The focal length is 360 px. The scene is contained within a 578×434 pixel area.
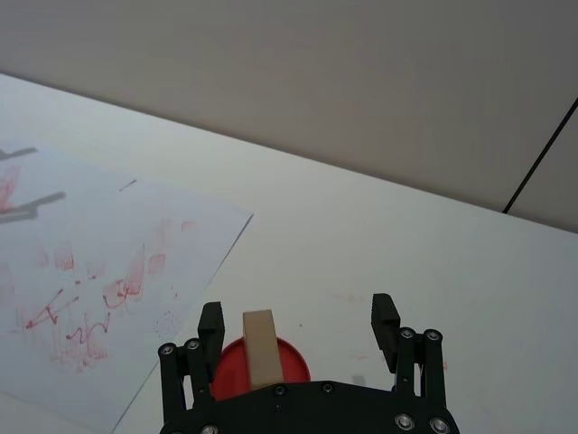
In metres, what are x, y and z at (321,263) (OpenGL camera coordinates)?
(0.027, -0.041, -0.313)

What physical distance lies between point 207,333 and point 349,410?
74 mm

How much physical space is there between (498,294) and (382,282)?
0.105 m

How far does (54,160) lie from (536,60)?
18.80 inches

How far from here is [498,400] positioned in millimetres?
242

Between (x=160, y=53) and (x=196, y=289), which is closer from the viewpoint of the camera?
(x=196, y=289)

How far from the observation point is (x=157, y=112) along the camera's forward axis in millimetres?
465

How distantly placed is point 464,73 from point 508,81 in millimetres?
41

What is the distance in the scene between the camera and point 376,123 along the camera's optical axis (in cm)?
39.3

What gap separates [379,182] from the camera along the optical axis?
0.409 metres

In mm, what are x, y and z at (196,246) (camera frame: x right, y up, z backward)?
(-82, -26, -310)

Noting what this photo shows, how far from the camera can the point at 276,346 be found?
203 mm

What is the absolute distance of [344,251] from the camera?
0.326 meters

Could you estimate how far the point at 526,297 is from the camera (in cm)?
31.3

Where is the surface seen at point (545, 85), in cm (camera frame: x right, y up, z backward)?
(23.4, 12.1, -32.3)

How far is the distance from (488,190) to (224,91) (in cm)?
32.9

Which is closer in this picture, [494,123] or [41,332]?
[41,332]

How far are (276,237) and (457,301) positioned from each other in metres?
0.166

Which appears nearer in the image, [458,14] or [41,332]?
[41,332]

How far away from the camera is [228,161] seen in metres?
0.406

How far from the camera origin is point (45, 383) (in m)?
0.214

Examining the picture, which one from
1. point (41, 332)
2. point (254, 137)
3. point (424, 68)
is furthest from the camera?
point (254, 137)

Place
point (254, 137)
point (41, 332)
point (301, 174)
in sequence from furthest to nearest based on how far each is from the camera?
point (254, 137), point (301, 174), point (41, 332)
